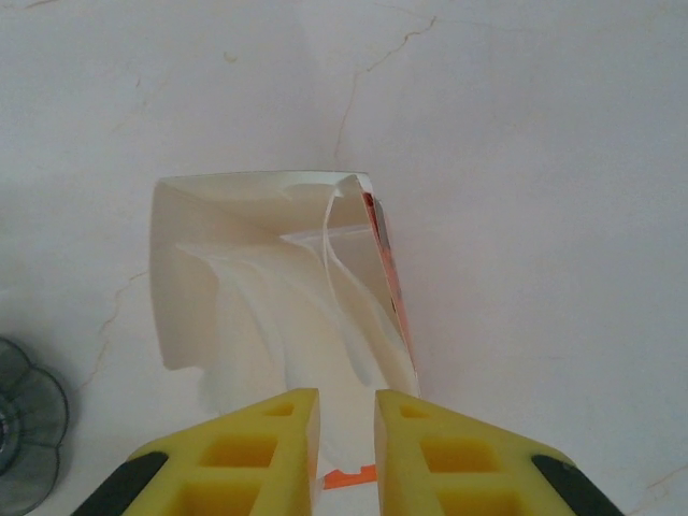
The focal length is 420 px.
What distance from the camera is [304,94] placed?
0.236 meters

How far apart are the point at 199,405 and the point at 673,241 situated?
0.270m

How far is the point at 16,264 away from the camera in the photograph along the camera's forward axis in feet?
0.750

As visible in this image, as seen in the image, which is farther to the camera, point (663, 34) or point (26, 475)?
point (663, 34)

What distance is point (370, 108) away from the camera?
0.235 meters

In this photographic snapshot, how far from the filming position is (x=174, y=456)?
63mm

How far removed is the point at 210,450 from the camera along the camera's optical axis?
0.067 meters

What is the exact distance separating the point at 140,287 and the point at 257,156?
0.313 ft

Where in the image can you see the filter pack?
(270, 291)

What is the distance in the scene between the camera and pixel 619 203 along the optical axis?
22.9cm

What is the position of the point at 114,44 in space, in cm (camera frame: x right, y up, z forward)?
(-13.0, 12.2, 23.9)

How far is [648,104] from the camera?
23.4cm

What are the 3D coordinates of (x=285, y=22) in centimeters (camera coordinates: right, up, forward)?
(-3.2, 13.5, 24.0)

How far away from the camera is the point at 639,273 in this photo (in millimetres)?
226

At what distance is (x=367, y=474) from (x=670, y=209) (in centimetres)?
21.7

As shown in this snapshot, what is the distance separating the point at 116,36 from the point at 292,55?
0.336 feet

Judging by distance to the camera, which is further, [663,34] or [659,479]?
[663,34]
